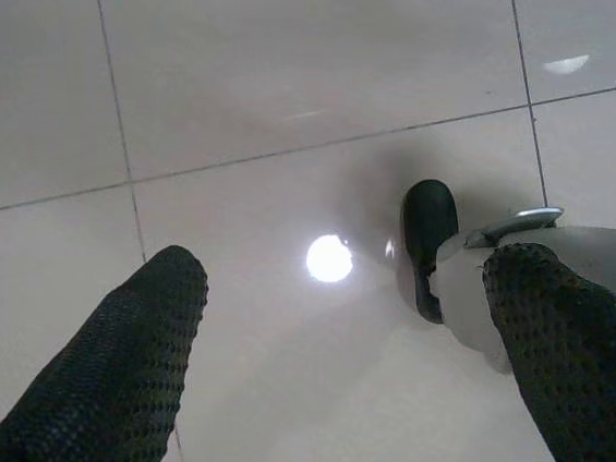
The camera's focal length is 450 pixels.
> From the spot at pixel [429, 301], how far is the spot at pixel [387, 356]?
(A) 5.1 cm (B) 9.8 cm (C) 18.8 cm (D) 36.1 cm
(B) 9.8 cm
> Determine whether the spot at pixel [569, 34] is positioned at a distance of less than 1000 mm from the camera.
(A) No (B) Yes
(B) Yes
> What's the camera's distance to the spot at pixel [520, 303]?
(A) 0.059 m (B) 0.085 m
(B) 0.085 m
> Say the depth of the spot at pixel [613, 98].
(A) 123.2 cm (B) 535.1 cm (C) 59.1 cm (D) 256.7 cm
(C) 59.1 cm
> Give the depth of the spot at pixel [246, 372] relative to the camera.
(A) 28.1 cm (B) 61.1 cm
(B) 61.1 cm
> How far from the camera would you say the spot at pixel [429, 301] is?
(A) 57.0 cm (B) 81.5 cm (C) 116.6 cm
(A) 57.0 cm
